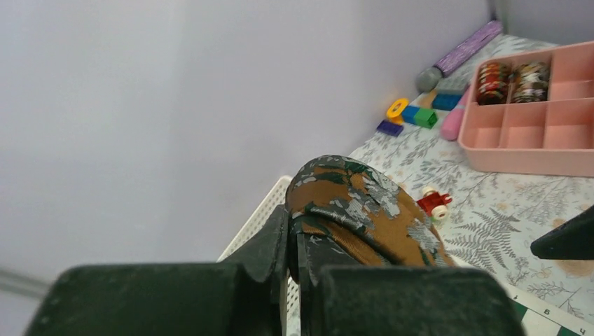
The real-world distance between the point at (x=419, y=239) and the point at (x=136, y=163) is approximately 0.588 m.
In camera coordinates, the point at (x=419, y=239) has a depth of 0.133 m.
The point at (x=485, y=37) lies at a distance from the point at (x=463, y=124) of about 0.338 m.
